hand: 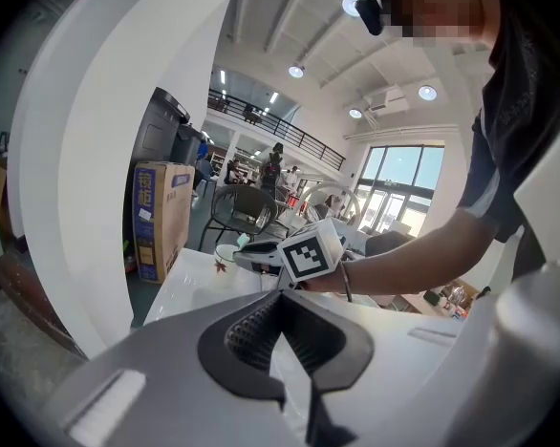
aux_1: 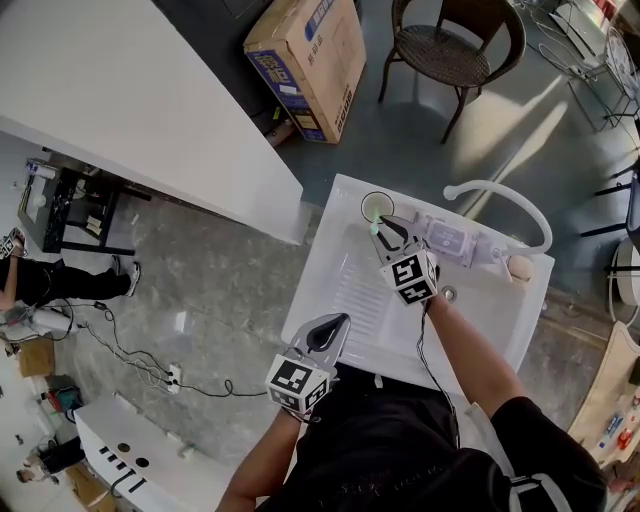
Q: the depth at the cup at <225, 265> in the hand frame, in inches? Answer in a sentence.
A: The camera is separated from the cup at <225, 265> in the hand frame by 12.1in.
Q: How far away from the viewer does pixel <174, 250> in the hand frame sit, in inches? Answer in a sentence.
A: The camera sees pixel <174, 250> in the hand frame at a depth of 34.3in.
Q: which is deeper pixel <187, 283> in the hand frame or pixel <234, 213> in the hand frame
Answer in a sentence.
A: Of pixel <187, 283> in the hand frame and pixel <234, 213> in the hand frame, the one farther from the camera is pixel <234, 213> in the hand frame.
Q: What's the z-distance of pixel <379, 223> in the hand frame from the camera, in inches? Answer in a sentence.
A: The camera is separated from pixel <379, 223> in the hand frame by 194.2in.
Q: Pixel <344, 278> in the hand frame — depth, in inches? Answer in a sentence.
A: Relative to the camera, pixel <344, 278> in the hand frame sits at a depth of 8.5in.
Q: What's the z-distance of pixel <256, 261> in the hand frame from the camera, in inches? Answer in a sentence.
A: The distance between the lens and pixel <256, 261> in the hand frame is 9.7in.
